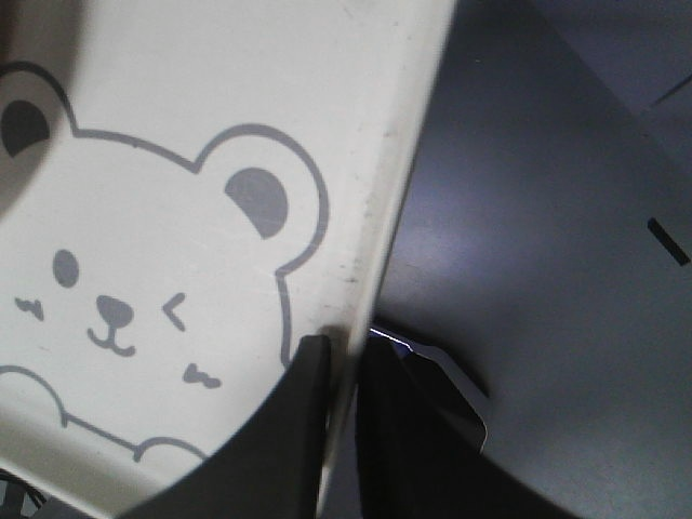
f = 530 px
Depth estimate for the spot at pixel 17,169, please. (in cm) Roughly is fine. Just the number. 14
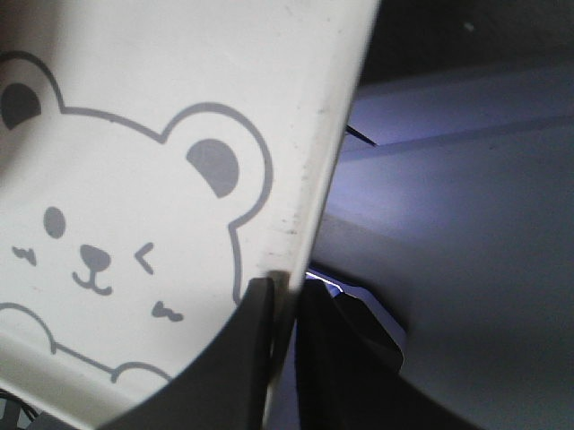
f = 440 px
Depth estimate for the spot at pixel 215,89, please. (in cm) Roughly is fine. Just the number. 12
